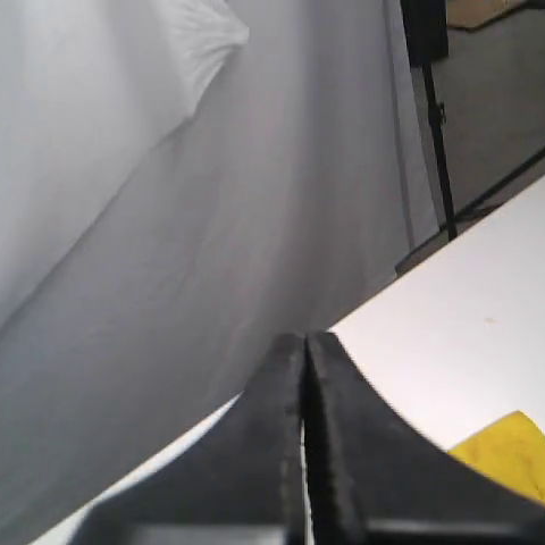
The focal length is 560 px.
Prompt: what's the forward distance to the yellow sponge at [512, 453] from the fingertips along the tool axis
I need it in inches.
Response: Approximately 11.6 in.

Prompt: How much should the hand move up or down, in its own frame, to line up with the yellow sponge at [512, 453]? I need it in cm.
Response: 26.7 cm down.

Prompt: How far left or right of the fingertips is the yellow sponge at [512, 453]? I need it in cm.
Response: 18.2 cm to the right.

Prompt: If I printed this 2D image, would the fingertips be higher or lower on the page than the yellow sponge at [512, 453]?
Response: Higher.

